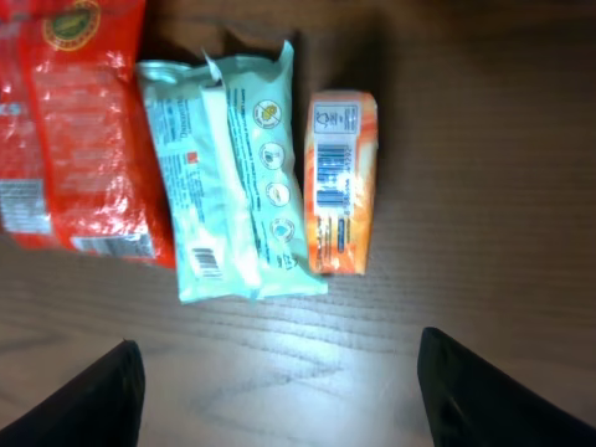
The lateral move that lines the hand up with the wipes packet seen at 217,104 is 2.5 cm left.
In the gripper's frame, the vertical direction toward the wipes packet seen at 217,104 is up.
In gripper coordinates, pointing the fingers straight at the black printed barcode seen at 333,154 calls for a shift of 2.4 cm right and 3.0 cm up.
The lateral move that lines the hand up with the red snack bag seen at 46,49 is 10.6 cm left.
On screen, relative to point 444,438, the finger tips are higher.
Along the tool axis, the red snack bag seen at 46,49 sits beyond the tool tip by 13.1 cm.
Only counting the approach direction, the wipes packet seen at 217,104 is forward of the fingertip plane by 12.1 cm.
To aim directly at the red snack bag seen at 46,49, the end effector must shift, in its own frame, up.
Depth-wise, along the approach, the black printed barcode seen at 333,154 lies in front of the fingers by 8.2 cm.
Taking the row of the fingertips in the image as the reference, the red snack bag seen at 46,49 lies above it.
